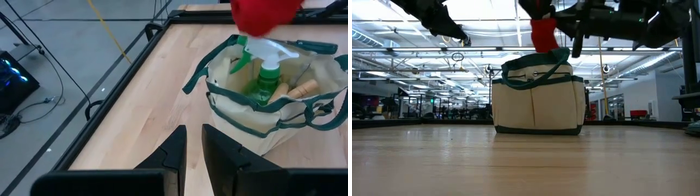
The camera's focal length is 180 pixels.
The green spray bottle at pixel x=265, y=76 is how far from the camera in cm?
29.6 cm.

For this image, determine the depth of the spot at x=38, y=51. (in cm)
277.1 cm.

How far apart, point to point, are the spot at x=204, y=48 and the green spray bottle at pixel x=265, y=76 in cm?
30.2 cm.

